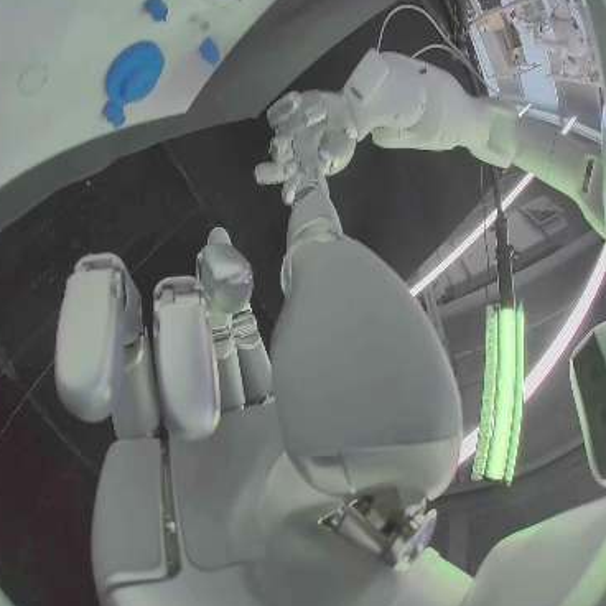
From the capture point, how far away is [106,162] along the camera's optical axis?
0.210 metres

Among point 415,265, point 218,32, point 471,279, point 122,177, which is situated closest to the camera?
point 218,32

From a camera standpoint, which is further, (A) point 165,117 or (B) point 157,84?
(A) point 165,117

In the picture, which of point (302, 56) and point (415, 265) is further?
point (415, 265)

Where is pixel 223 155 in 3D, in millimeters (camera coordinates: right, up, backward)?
(-316, 470, -768)

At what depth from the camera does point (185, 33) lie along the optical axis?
13.4 centimetres

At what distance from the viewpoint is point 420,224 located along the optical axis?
3.637 feet

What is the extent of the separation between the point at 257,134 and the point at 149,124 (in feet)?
2.080

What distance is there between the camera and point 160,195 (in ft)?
2.257

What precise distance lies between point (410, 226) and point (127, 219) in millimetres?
1305

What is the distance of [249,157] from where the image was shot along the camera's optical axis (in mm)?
801

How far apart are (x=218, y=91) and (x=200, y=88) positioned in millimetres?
66

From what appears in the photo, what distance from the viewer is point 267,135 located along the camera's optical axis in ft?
2.531

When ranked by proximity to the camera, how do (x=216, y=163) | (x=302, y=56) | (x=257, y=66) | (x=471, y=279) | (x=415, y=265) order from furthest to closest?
(x=471, y=279) → (x=415, y=265) → (x=216, y=163) → (x=302, y=56) → (x=257, y=66)

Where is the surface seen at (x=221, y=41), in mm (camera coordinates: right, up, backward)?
(-98, 260, -186)

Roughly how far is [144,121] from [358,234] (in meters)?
0.987

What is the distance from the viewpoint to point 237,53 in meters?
0.235

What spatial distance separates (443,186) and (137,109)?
134.9 cm

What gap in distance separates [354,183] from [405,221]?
351 millimetres

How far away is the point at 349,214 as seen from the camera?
3.318 feet

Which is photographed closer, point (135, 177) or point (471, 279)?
point (135, 177)

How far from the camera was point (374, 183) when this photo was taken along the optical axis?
0.960 meters

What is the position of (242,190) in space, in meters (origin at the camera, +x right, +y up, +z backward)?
(-0.249, 0.376, -0.854)
